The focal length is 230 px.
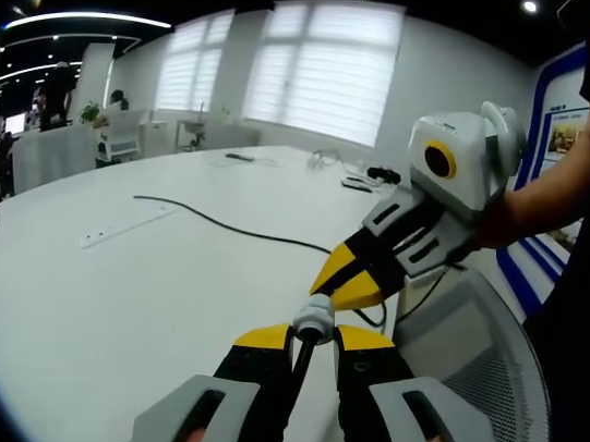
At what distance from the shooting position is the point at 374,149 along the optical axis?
7.255 feet

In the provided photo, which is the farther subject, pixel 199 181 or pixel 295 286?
pixel 199 181

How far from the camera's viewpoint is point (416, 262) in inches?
5.80

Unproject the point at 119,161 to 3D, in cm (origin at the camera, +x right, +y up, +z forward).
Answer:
(-226.7, 75.2, 225.7)

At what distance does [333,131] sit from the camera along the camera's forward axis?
240.6cm

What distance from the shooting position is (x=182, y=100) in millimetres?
3338

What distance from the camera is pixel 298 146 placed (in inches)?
102.37

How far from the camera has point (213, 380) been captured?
6.0 centimetres

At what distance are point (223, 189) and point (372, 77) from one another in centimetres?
216.5

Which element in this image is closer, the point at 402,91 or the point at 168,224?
the point at 168,224

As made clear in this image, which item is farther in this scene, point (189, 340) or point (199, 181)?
point (199, 181)

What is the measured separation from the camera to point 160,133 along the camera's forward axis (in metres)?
2.960

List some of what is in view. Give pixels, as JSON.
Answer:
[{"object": "cable gland", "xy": [315, 316]}]

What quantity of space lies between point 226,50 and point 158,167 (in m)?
3.003

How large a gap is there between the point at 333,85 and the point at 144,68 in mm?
4792

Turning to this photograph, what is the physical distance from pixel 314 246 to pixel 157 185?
22.77 inches

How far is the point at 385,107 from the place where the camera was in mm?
2029

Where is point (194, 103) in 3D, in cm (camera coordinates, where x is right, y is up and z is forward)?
(-169.7, 192.9, 322.2)
